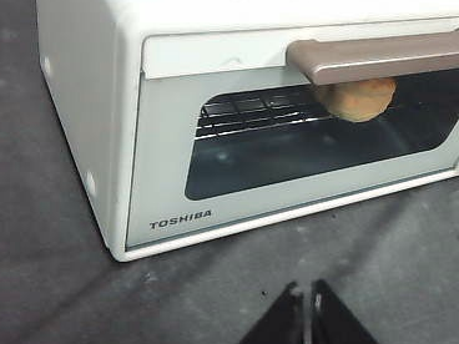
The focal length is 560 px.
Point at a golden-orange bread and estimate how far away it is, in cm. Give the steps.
Location: (358, 100)
Endpoints: (324, 105), (392, 97)
Size in pixels = sqrt((392 - 324)^2 + (105 - 97)^2) = 68 px
True size ≈ 4.8 cm
Depth = focal length * true size / size in pixels = 560 * 4.8 / 68 = 39.5 cm
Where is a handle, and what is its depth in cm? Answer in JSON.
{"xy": [328, 62], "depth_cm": 28.0}
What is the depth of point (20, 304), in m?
0.348
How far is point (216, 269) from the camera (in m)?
0.403
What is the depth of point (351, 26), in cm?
30.2
